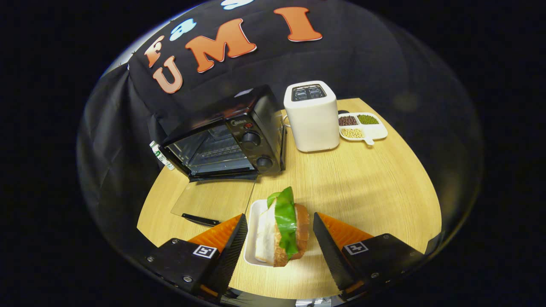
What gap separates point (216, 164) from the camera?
1.302 feet

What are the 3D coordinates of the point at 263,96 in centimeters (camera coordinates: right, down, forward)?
(-3.4, -17.3, 30.2)

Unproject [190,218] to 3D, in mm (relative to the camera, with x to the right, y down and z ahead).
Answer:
(-228, 178, 281)

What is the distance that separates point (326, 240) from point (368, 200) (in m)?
0.209

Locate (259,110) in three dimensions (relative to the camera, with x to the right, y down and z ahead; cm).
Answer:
(-3.6, -11.3, 26.4)

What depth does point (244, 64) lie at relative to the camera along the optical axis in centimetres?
49.1

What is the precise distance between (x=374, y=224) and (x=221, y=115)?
39.2 centimetres

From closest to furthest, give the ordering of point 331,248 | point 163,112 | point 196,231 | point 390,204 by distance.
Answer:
point 331,248 → point 390,204 → point 196,231 → point 163,112

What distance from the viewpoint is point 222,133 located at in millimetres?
480

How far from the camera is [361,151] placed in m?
0.316

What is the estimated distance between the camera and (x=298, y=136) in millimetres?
334

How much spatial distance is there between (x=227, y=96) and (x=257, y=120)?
55.0cm

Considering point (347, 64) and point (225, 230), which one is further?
point (347, 64)

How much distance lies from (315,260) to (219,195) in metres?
0.304

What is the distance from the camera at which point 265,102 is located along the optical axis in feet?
1.019

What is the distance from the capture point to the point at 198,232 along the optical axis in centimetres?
28.5

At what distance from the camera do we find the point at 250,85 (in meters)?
0.583

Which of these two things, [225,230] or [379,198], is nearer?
[225,230]

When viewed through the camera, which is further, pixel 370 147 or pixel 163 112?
pixel 163 112

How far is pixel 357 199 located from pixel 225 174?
335 mm

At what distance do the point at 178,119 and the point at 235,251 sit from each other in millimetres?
1062

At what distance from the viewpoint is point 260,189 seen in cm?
33.4

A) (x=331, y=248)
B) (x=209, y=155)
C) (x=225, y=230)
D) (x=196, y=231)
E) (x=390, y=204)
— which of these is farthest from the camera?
(x=209, y=155)
